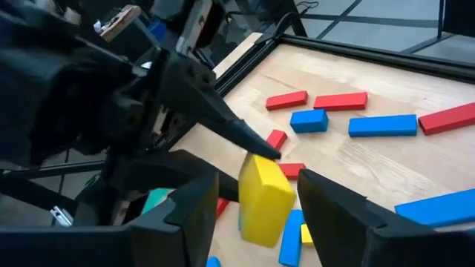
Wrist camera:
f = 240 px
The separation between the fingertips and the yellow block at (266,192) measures 1.8 cm.
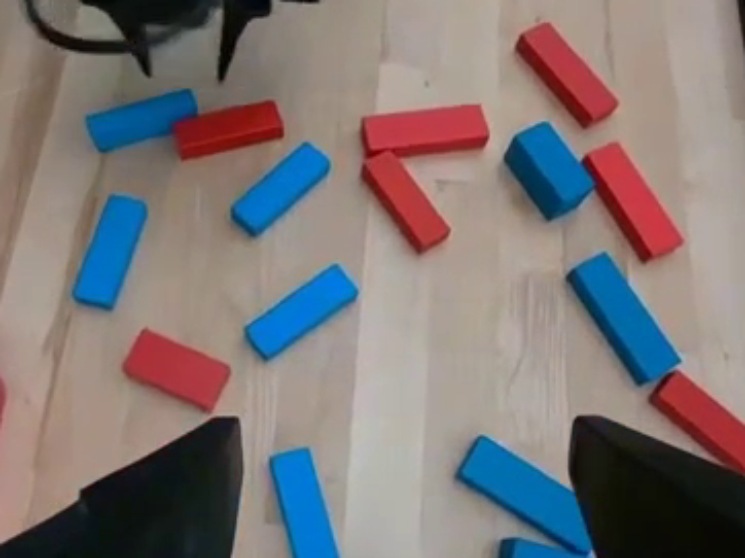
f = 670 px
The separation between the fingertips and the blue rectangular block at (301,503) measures 29.6 cm.
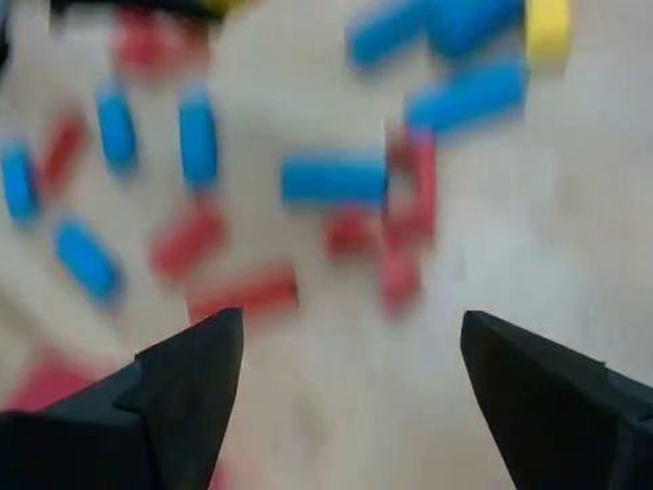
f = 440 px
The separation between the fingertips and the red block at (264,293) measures 19.1 cm.
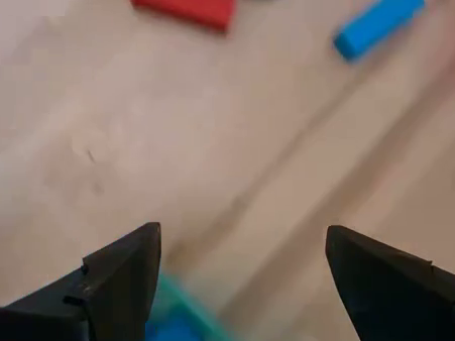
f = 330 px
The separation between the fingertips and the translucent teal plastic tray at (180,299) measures 14.5 cm.
